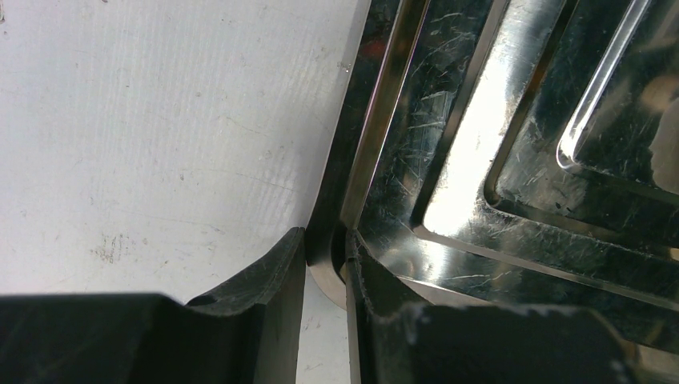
nearer of the spot at pixel (x=18, y=183) and the spot at pixel (x=63, y=337) ... spot at pixel (x=63, y=337)
distance between the spot at pixel (x=21, y=198) and the spot at pixel (x=572, y=164) (cm) ... 23.7
the spot at pixel (x=21, y=198) distance from viewpoint (cm) ... 15.9
depth at the spot at pixel (x=167, y=94) (cm) ... 13.7
the spot at pixel (x=167, y=94)–the spot at pixel (x=664, y=178) distance (cm) ... 19.2
